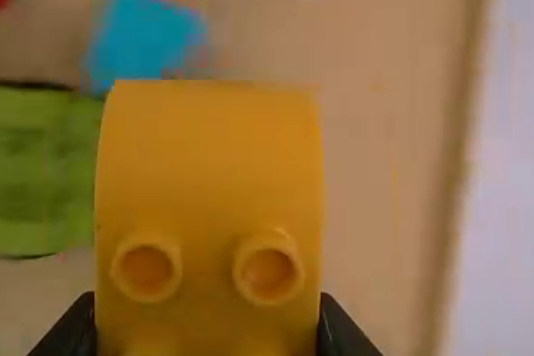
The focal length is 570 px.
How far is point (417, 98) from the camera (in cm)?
21.2
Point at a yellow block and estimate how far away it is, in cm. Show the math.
Location: (211, 189)
Edge pixels: (96, 271), (321, 271)
Size in the image = 321 − 96 = 225 px
Real size ≈ 3.2 cm
Depth = focal length × real size ÷ size in the image = 570 × 3.2 ÷ 225 = 8.1 cm
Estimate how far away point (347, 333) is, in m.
0.08
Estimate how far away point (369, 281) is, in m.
0.21
